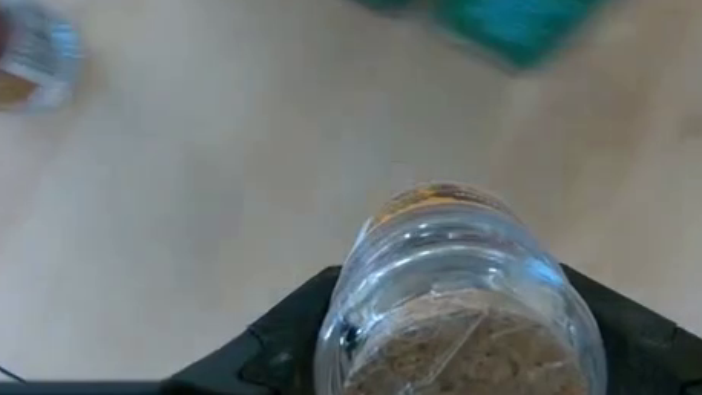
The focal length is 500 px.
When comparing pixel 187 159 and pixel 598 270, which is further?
pixel 598 270

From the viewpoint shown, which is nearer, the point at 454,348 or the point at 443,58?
the point at 454,348

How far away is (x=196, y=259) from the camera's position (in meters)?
0.179

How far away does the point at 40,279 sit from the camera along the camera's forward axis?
183mm

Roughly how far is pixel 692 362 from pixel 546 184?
167 mm

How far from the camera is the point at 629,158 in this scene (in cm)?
21.6

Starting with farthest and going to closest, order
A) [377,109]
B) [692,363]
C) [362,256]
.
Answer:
[377,109] → [362,256] → [692,363]

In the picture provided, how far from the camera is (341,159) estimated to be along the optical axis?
7.05 inches

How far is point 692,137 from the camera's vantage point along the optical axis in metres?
0.214

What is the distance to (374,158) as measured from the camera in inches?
7.05

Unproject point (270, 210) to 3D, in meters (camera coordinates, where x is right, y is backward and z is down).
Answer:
(-0.028, -0.179, 0.005)

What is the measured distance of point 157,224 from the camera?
18.1 centimetres

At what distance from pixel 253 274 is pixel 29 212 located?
0.273 feet

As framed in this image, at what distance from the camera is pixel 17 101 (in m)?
0.189

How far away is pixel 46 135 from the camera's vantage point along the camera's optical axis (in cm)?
18.8

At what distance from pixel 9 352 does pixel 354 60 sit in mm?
162

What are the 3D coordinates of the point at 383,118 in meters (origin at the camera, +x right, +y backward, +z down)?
(0.012, -0.180, -0.029)

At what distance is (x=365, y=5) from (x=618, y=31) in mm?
125

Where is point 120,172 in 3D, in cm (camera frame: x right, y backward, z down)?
(-8.2, -18.4, -0.9)

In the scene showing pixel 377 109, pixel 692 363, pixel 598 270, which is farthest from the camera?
pixel 598 270

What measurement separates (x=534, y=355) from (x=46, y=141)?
0.187m

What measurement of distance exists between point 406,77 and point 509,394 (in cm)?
13.8

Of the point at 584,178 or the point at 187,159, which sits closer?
the point at 187,159
